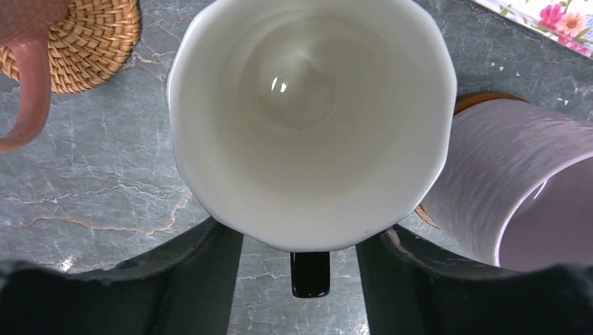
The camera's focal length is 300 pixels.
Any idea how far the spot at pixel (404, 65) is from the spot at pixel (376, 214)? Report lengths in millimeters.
53

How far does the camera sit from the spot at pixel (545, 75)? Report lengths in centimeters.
21.0

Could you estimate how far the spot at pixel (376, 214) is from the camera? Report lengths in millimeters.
106

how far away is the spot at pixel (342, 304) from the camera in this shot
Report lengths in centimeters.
27.2

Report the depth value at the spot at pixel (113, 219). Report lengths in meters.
0.224

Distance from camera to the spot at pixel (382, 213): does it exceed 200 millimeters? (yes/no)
No.

